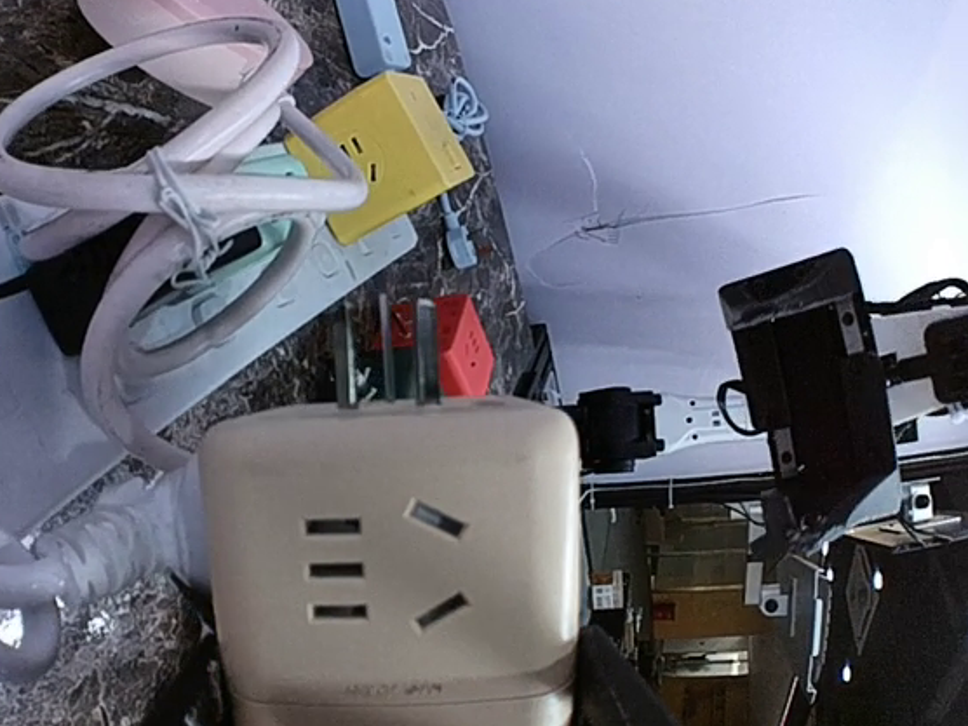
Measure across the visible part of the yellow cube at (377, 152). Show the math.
Actual size ~ 6.3 cm
Opposite edges: (346, 96), (408, 209)
Size in the image = sqrt((408 - 346)**2 + (209 - 96)**2) = 129 px
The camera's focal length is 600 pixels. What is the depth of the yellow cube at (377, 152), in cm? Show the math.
Distance from the camera = focal length * actual size / size in the image = 600 * 6.3 / 129 = 29.3 cm
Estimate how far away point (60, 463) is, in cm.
17.5
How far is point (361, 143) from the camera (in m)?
0.276
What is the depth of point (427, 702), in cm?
7.5
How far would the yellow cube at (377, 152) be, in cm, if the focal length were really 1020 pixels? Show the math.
Distance from the camera = focal length * actual size / size in the image = 1020 * 6.3 / 129 = 49.8 cm
